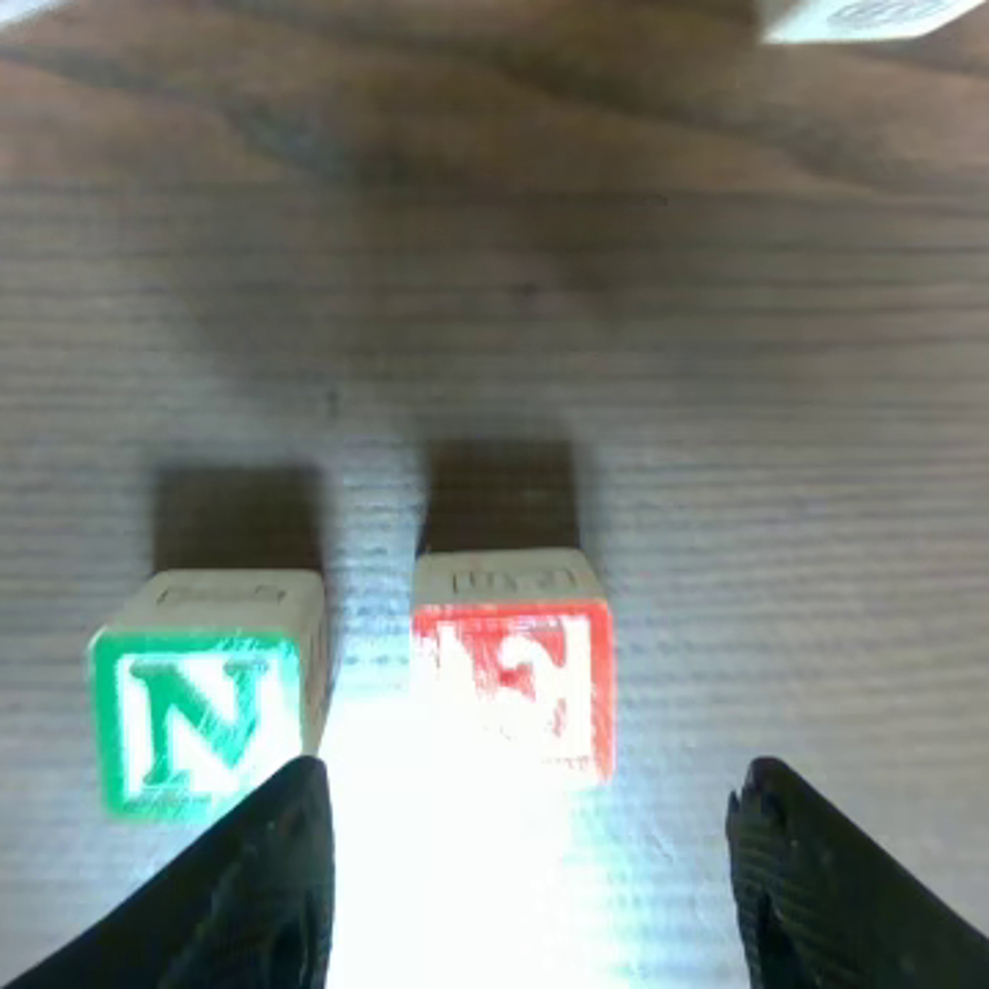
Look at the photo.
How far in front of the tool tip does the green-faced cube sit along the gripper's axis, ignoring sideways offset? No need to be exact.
approx. 0.03 m
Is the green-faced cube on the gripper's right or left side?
left
